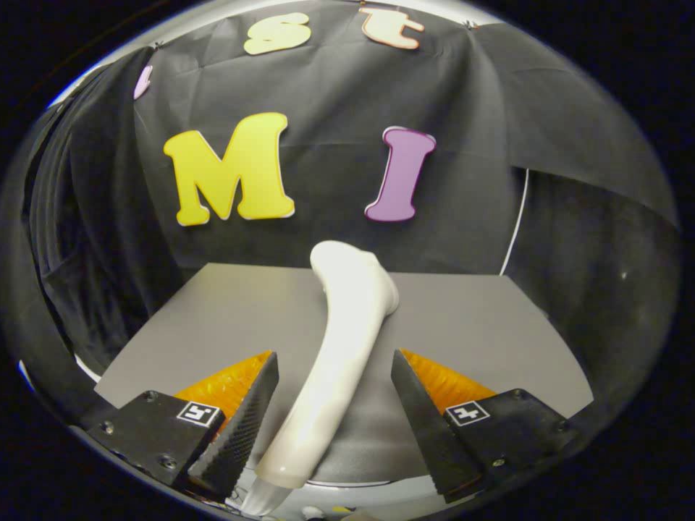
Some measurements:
**Where along the depth axis is the grey table at <484, 325>, counting from the camera, in millimetres? Format: JSON**
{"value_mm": 221}

**If you stretched a string from the surface at <152, 219> straight to the surface at <257, 284>, how long would it be, in millimetres? Format: JSON**
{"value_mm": 186}

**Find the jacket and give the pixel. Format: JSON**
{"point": null}

